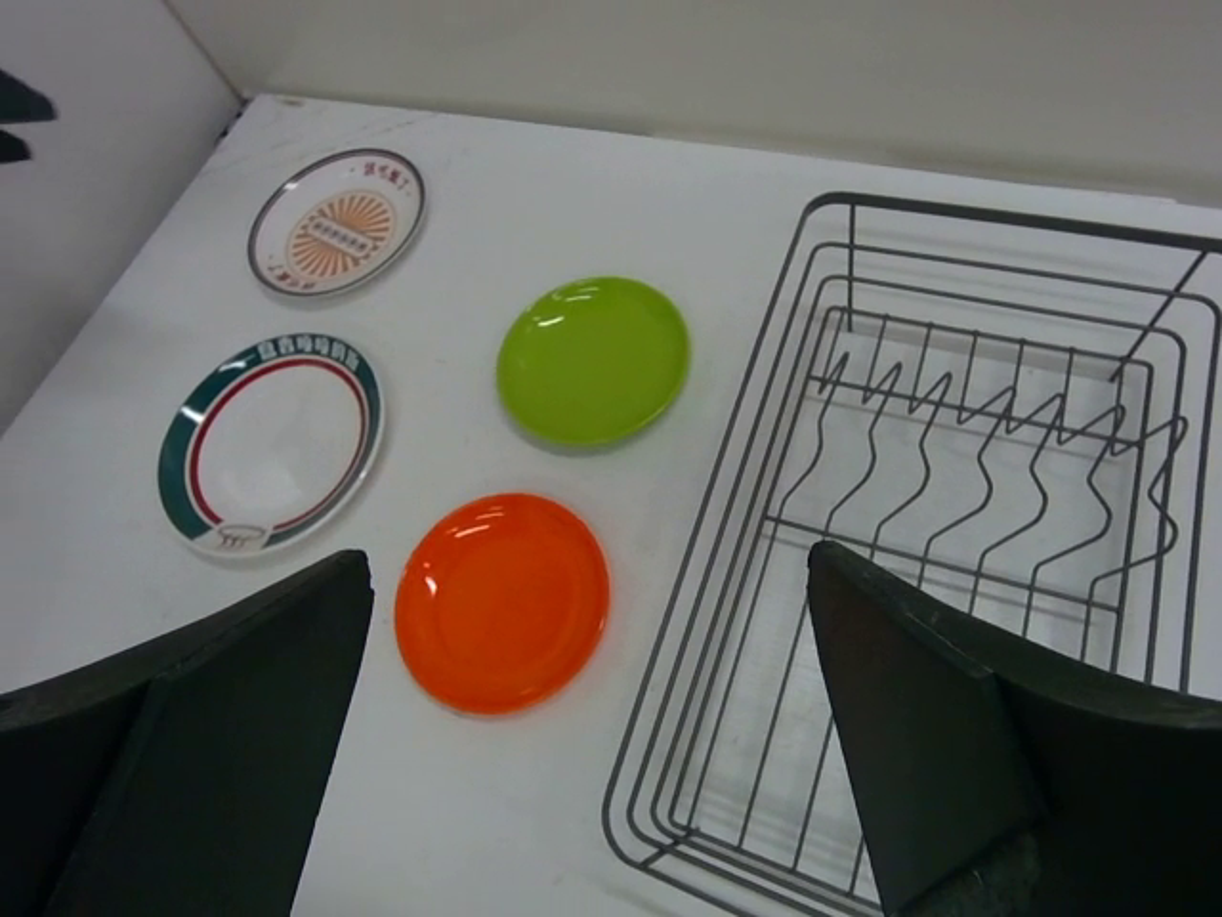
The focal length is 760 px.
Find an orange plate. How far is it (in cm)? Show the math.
Location: (503, 600)
Edges: (421, 684), (581, 524)
Apparent size = sqrt((581 - 421)^2 + (684 - 524)^2) = 226 px
Real size: about 15.0 cm
Distance from the camera = focal length * real size / apparent size = 760 * 15.0 / 226 = 50.4 cm
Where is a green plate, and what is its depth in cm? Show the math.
Location: (592, 363)
Edges: (506, 405), (680, 317)
Apparent size = sqrt((680 - 506)^2 + (405 - 317)^2) = 195 px
Real size: about 14.9 cm
Distance from the camera = focal length * real size / apparent size = 760 * 14.9 / 195 = 58.1 cm
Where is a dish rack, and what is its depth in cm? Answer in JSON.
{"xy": [974, 402], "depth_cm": 51.3}
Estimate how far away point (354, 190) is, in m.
0.737
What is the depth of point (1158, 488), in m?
0.464
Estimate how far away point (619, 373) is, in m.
0.576
